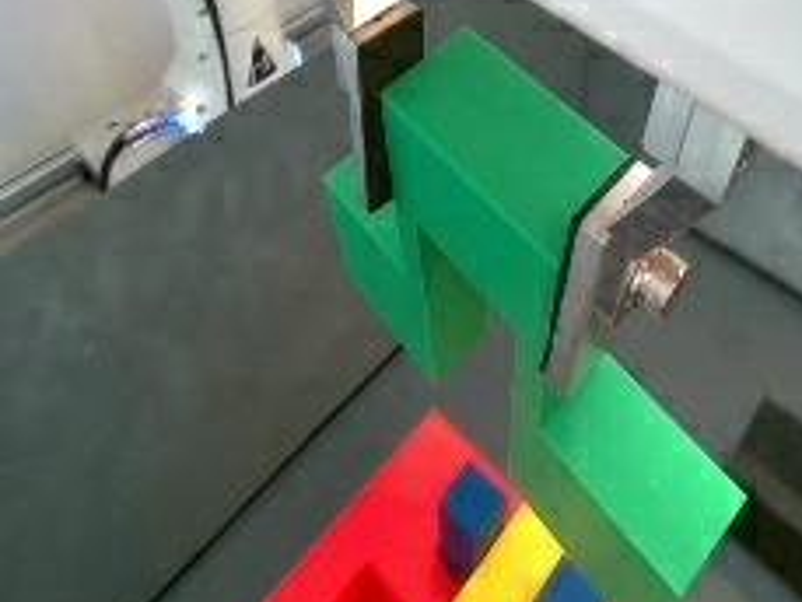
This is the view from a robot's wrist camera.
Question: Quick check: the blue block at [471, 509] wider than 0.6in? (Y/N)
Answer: Y.

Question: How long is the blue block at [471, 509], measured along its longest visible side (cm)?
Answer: 5.3

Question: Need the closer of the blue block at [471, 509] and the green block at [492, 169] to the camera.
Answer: green block

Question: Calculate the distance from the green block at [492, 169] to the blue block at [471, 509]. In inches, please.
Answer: 8.3

